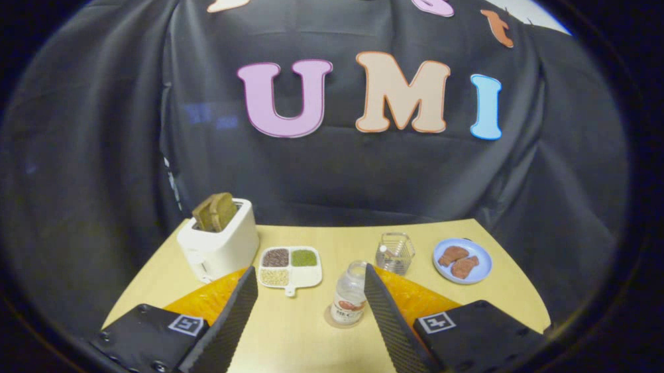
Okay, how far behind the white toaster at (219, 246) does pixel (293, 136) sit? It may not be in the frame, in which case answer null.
Approx. 12.6 inches.
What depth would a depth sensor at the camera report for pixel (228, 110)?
Approx. 24.4 inches.
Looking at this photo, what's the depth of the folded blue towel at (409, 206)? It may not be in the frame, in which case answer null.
null
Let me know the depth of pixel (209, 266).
Approx. 14.3 inches.
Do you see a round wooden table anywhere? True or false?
False.
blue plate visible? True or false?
True.
